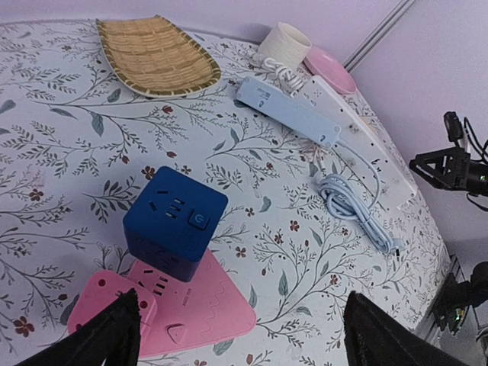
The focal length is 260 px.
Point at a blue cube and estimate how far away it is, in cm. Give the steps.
Location: (176, 229)
Edge pixels: (133, 203), (209, 241)
Size in the image = √((209 − 133)² + (241 − 203)²) = 85 px
Physical size ≈ 5.8 cm
Distance = focal length × physical size ÷ size in the image = 260 × 5.8 ÷ 85 = 17.7 cm
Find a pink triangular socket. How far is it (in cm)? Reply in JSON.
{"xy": [191, 313], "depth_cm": 18.8}
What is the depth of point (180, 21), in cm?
47.4
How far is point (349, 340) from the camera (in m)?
0.084
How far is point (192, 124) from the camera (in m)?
0.344
